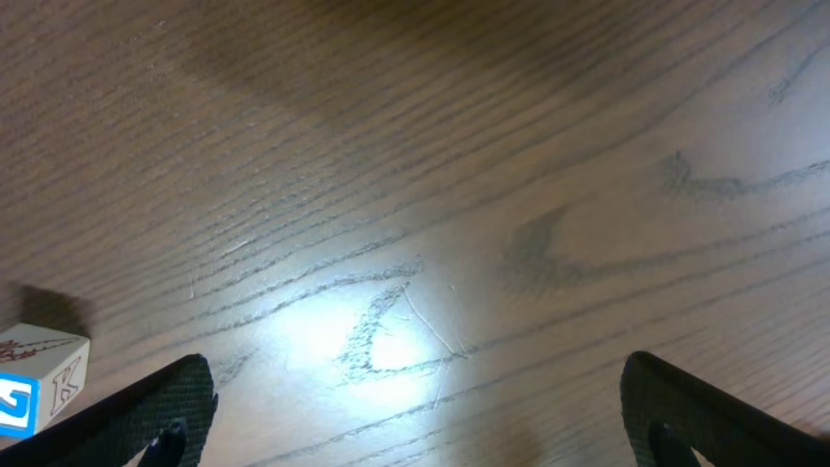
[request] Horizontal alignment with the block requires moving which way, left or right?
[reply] left
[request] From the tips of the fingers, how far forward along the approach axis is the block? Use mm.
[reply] 61
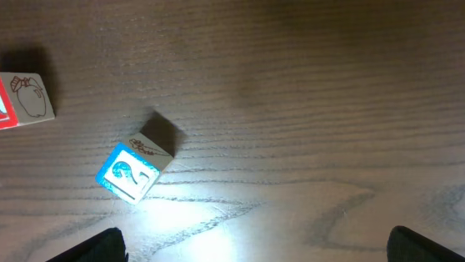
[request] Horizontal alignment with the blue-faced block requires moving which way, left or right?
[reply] left
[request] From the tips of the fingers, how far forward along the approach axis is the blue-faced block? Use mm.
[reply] 64
